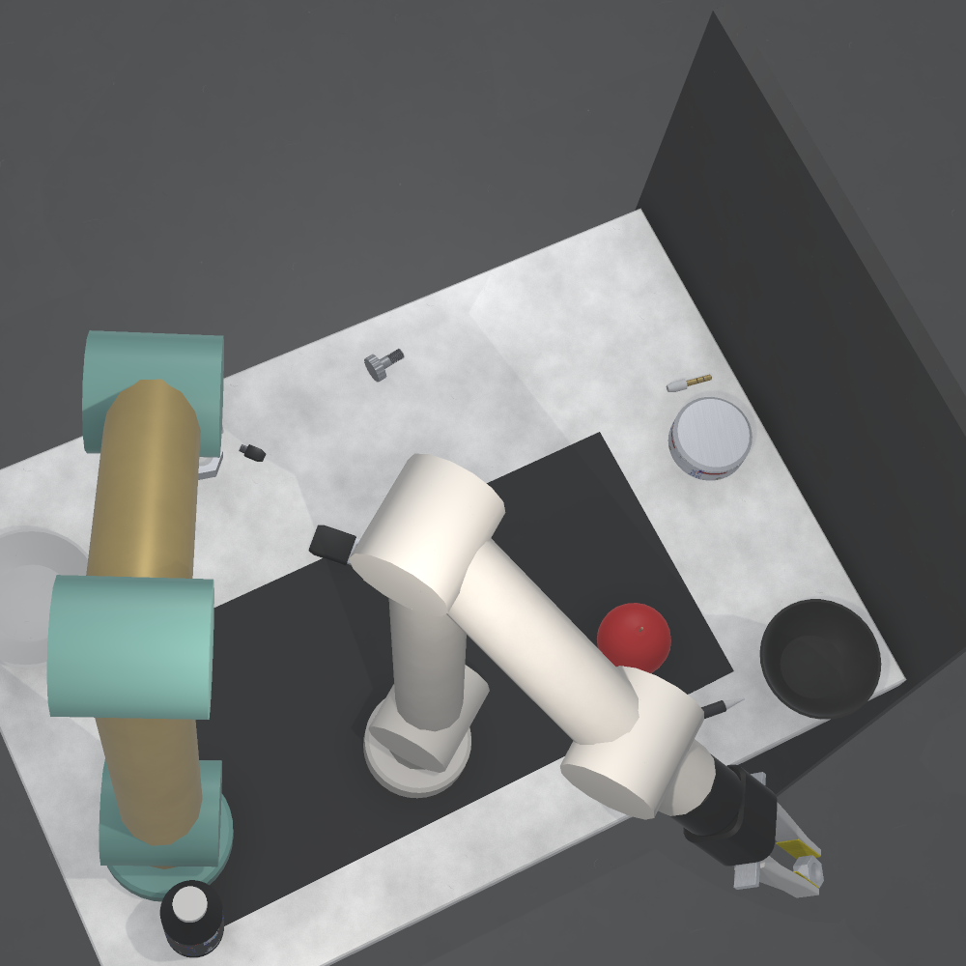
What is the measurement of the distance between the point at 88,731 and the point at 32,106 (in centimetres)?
132.4

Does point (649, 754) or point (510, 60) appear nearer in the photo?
point (649, 754)

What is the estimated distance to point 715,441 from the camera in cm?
211.9

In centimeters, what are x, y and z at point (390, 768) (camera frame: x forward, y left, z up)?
(196.5, 9.0, -27.8)

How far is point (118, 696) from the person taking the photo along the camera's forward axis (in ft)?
4.359

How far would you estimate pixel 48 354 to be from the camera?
2866 millimetres

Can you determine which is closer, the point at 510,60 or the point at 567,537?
the point at 567,537

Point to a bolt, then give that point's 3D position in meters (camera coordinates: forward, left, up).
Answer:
(381, 364), at (2.116, 0.107, 0.124)

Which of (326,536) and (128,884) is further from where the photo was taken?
(326,536)

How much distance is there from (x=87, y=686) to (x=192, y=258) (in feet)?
5.544

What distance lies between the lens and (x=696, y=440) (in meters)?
2.118

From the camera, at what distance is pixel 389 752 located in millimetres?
1970

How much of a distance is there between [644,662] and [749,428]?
29.2 centimetres

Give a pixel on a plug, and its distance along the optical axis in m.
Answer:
(333, 545), 2.063 m

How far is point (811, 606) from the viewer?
6.804ft

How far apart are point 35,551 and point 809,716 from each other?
795mm

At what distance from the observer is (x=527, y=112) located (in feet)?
10.114

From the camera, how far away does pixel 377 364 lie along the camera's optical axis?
2.114 metres

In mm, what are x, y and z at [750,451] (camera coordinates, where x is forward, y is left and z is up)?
(2158, -286, 34)
